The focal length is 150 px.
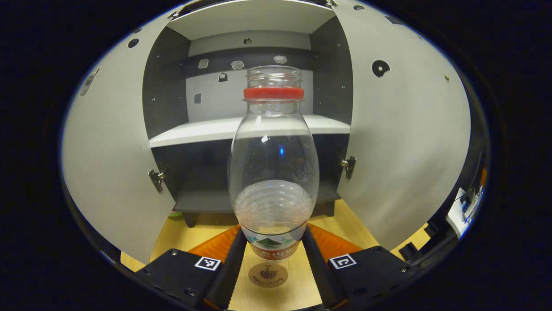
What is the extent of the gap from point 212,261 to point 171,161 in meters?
0.348

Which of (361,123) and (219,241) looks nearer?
(219,241)

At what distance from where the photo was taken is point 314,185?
8.8cm

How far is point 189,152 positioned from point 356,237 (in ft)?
2.038

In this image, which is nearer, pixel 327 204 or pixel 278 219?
pixel 278 219

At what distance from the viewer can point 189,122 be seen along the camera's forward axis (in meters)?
0.447

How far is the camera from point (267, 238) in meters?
0.085

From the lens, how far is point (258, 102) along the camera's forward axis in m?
0.072

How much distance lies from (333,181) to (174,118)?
1.762 ft

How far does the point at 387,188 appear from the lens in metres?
0.182

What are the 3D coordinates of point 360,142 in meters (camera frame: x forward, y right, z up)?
(0.257, 0.175, 0.031)

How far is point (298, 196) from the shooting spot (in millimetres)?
82

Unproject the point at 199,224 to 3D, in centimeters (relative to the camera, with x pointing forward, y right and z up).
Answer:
(35.5, -24.2, -24.8)

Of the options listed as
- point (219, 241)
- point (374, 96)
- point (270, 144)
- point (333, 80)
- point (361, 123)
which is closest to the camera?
point (270, 144)

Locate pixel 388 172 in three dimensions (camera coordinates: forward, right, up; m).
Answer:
(0.184, 0.190, -0.030)

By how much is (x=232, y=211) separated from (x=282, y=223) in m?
0.251

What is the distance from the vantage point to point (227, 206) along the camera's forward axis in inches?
11.80

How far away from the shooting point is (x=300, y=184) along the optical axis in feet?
0.265

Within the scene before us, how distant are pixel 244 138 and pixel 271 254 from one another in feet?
0.388

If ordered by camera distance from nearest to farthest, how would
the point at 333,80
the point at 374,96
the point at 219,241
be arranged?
the point at 219,241 < the point at 374,96 < the point at 333,80

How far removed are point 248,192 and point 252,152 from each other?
0.087ft

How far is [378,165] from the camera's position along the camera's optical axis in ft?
0.682
